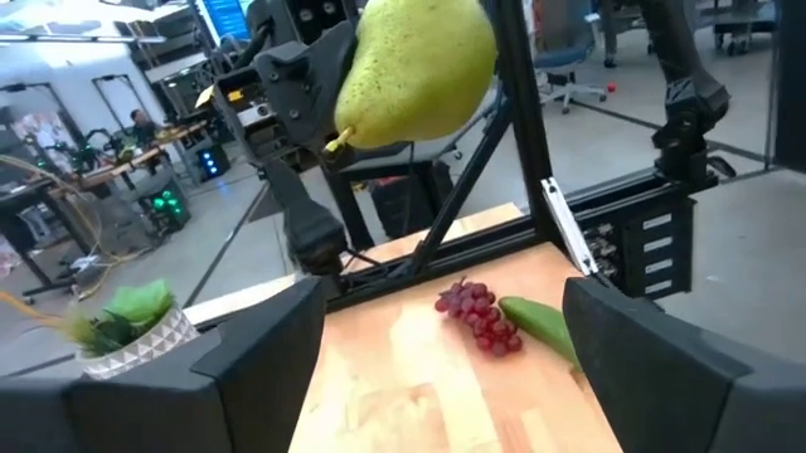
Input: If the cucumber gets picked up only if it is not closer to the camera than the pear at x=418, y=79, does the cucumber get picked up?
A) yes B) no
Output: A) yes
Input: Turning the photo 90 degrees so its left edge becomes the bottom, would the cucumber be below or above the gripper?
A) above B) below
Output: A) above
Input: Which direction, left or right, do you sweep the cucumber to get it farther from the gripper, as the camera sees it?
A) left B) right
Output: B) right
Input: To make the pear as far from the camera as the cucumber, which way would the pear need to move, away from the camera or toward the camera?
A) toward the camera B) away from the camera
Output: B) away from the camera
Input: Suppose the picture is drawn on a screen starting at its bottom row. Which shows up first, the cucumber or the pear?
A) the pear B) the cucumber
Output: B) the cucumber
